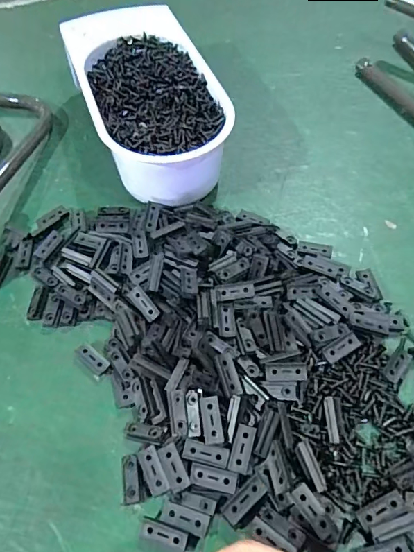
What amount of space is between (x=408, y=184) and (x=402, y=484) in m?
0.330

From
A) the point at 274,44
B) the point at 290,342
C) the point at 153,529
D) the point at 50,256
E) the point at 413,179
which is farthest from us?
the point at 274,44

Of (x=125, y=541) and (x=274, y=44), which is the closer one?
(x=125, y=541)

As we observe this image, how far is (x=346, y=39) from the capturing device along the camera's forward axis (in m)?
0.667

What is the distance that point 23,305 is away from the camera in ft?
1.433

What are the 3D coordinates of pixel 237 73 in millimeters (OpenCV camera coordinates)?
(45, -295, 644)

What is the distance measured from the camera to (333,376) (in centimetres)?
37.0

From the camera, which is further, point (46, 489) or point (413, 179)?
point (413, 179)

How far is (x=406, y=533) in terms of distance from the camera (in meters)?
0.305

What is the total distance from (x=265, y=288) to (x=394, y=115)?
0.337 m

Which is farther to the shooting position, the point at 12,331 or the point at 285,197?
the point at 285,197

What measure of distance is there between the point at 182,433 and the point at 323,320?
154mm

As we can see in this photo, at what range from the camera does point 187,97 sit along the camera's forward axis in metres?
0.504

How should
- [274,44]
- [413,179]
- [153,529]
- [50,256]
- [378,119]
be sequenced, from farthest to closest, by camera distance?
[274,44] → [378,119] → [413,179] → [50,256] → [153,529]

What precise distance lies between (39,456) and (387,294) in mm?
340

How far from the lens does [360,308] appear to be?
0.406 metres

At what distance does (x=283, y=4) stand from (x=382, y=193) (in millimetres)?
433

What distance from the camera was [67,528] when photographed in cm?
32.9

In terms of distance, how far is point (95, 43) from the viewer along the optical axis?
53.8 centimetres

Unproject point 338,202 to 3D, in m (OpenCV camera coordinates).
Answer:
(0.148, -0.084, 0.501)

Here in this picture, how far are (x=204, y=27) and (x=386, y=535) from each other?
71.2 centimetres

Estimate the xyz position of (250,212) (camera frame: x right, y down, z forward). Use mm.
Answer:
(49, -71, 496)

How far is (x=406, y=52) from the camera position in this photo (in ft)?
2.075
